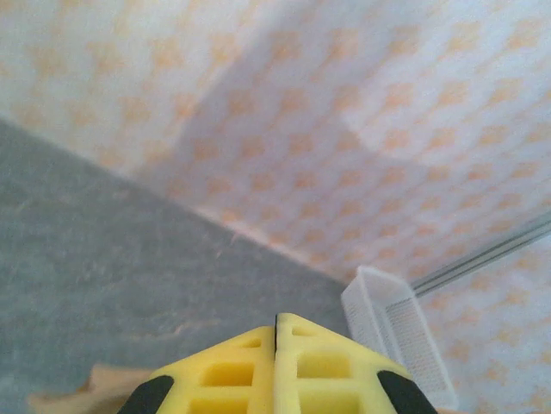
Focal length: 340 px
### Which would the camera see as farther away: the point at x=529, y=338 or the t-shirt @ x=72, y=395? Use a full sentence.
Between the point at x=529, y=338 and the t-shirt @ x=72, y=395, the greater distance from the camera belongs to the point at x=529, y=338.

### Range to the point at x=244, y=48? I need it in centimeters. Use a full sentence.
Along the camera's viewing axis, the point at x=244, y=48 is 53 centimetres out.

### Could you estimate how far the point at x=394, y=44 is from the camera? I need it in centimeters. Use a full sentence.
The range from the camera to the point at x=394, y=44 is 53 centimetres.

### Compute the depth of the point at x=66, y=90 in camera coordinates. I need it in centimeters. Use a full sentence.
Seen from the camera, the point at x=66, y=90 lies at a depth of 57 centimetres.

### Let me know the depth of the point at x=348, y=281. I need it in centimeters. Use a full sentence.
From the lens, the point at x=348, y=281 is about 100 centimetres away.

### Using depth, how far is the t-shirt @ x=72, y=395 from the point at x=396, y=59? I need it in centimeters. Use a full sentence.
The 3D distance between the t-shirt @ x=72, y=395 and the point at x=396, y=59 comes to 68 centimetres.

